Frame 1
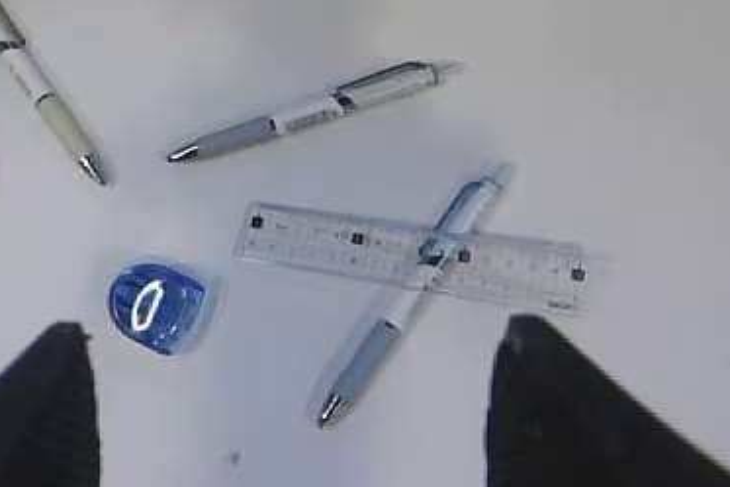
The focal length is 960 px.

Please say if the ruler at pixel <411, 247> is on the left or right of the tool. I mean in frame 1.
Right.

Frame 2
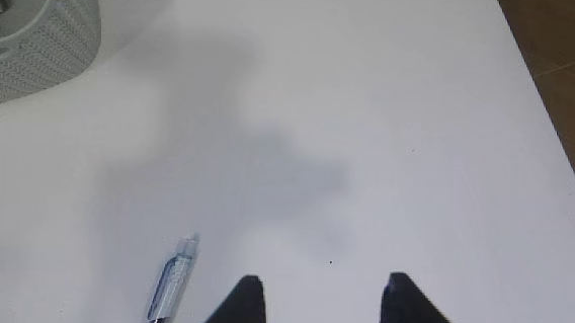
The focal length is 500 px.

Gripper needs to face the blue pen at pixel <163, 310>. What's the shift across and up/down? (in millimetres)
Left: 104 mm and down: 144 mm.

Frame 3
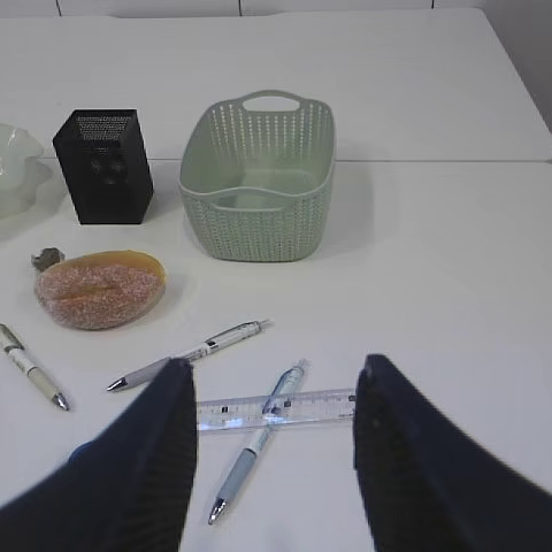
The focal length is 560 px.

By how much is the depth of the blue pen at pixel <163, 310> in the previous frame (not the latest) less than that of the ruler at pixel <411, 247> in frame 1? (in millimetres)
108 mm.

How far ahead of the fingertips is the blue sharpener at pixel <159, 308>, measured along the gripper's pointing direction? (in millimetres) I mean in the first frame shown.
268 mm.

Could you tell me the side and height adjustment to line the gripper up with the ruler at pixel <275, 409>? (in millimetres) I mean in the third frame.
Right: 7 mm and down: 217 mm.

